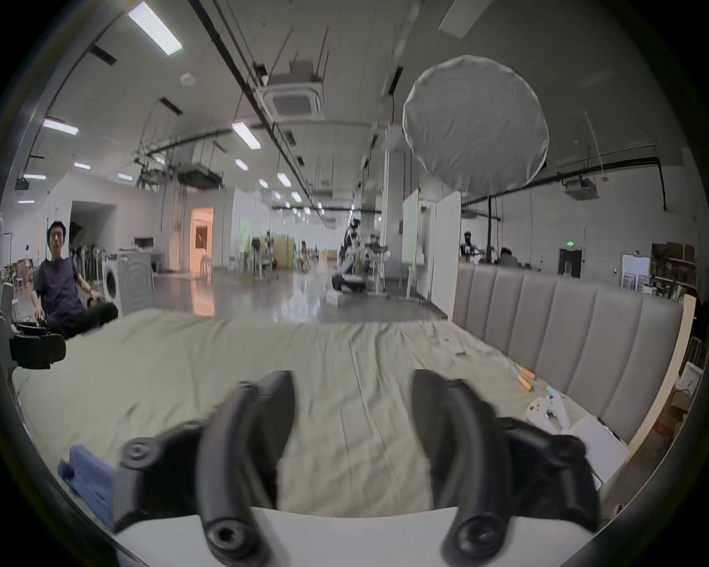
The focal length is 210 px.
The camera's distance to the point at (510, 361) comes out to 62.4 cm.
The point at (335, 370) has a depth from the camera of 63.4 cm.
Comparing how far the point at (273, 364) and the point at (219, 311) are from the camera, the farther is the point at (219, 311).
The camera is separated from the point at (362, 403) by 48.1 cm.
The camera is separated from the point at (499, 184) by 94.0 cm.
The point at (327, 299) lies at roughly 349.5 cm from the camera.
